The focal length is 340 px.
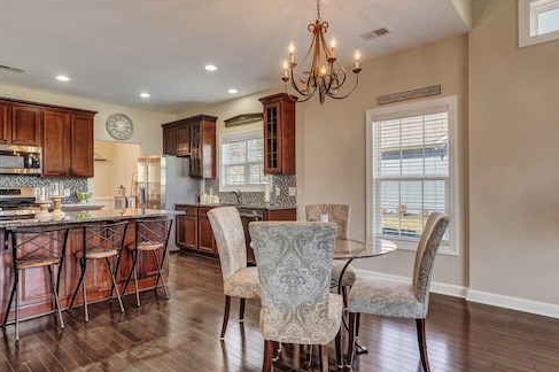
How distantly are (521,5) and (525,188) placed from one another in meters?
1.87

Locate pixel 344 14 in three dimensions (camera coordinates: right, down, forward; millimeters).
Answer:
(644, -1691, 3332)

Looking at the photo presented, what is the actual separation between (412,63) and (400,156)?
1.16 meters

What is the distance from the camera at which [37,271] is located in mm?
3239

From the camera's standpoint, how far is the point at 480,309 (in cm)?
344

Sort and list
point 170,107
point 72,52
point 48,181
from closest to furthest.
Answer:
point 72,52 → point 48,181 → point 170,107

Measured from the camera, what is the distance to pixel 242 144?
6487 mm

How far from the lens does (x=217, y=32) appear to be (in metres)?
3.70

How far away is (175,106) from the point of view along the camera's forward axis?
709 centimetres

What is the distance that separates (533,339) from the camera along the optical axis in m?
2.75

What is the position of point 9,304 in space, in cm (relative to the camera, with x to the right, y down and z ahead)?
(-244, 108, 302)

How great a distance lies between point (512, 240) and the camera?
3.48 m

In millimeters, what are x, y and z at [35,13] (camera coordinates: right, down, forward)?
(-2356, -1663, 3247)

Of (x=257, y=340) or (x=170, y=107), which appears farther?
(x=170, y=107)

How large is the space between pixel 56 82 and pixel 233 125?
297 cm

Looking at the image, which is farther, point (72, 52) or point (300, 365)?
point (72, 52)

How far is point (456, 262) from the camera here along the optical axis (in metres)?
3.89

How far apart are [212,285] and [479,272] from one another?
315 centimetres

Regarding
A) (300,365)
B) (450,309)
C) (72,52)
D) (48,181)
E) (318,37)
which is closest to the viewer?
(300,365)

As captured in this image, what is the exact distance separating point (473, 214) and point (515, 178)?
1.79 ft

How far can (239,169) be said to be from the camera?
6.57 metres

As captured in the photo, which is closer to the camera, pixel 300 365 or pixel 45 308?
pixel 300 365

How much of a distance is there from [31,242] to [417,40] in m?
4.64
